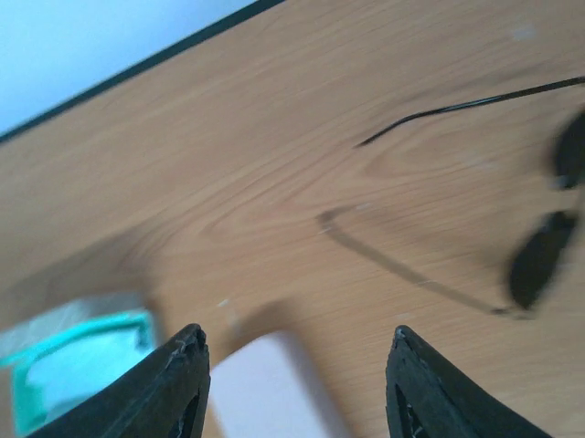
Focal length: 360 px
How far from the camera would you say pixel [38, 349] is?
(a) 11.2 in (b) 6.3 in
(a)
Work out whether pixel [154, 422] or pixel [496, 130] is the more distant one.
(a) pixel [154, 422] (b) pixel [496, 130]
(b)
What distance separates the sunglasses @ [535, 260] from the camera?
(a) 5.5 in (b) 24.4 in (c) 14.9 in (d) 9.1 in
(d)
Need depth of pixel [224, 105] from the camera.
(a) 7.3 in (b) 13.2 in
(b)
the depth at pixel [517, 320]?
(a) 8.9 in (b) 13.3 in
(a)
